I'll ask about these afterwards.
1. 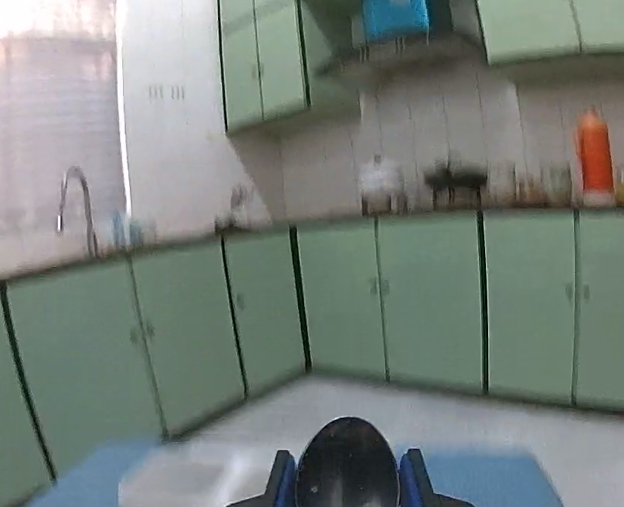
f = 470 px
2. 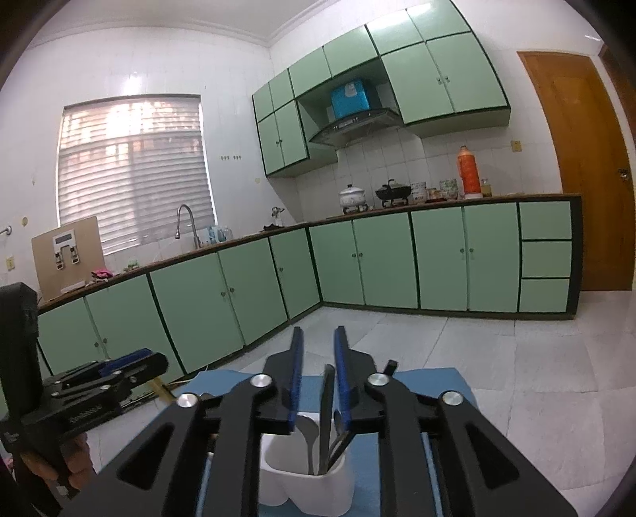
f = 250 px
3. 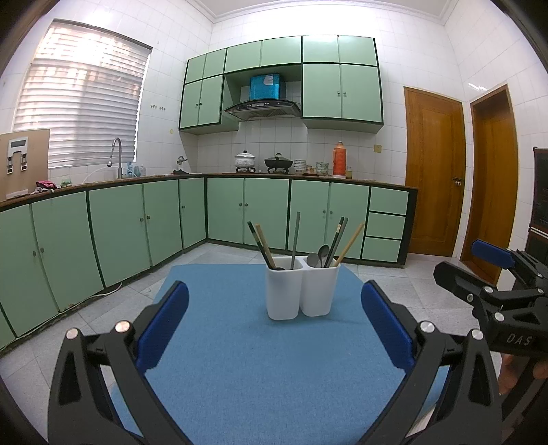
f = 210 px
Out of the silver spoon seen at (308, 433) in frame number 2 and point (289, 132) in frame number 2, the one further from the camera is point (289, 132) in frame number 2.
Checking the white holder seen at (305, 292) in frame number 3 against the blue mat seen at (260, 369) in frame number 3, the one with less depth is the blue mat.
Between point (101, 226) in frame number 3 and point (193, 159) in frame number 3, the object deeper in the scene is point (193, 159) in frame number 3.
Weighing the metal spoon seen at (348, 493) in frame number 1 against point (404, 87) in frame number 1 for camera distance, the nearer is the metal spoon seen at (348, 493) in frame number 1.
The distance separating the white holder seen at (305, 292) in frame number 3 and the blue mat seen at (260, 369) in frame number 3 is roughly 0.18 m.
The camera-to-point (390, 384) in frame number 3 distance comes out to 0.23 m.
